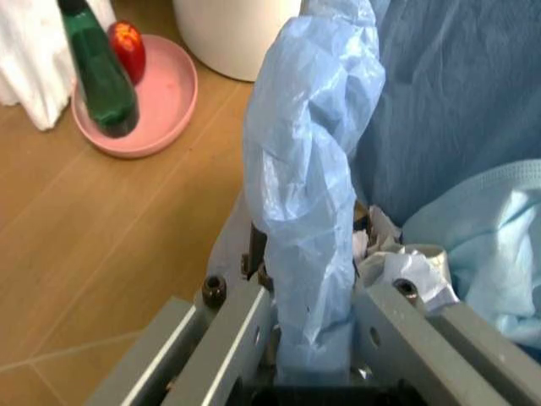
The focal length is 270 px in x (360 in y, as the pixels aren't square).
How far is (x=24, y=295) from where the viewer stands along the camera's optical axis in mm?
373

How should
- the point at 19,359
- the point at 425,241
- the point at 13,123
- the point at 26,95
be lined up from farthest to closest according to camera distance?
the point at 13,123 > the point at 26,95 > the point at 19,359 > the point at 425,241

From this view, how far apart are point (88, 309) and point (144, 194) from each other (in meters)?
0.146

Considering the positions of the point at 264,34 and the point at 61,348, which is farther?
the point at 264,34

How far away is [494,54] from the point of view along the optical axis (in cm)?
15.7

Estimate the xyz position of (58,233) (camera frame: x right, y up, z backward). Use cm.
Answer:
(-31.3, -3.4, -40.7)

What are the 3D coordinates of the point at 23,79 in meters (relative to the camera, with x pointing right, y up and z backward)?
(-0.360, 0.137, -0.401)

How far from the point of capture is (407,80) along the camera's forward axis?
0.609 feet

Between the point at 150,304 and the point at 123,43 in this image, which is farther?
the point at 123,43

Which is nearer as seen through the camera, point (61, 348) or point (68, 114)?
point (61, 348)

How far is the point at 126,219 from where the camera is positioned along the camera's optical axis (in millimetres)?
427

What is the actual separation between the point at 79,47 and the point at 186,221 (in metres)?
0.231

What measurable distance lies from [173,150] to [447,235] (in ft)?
1.382

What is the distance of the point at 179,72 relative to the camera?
518 mm

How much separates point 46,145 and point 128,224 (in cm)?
18.7

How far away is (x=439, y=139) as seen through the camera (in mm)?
190

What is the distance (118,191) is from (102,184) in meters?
0.028

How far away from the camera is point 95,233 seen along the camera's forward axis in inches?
16.29

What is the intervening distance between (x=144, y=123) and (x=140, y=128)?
1.1 cm

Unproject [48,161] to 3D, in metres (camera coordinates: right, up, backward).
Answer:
(-0.360, 0.053, -0.447)

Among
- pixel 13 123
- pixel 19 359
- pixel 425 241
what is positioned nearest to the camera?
pixel 425 241

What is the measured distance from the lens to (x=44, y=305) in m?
0.372

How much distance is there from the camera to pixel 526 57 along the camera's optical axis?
0.149m
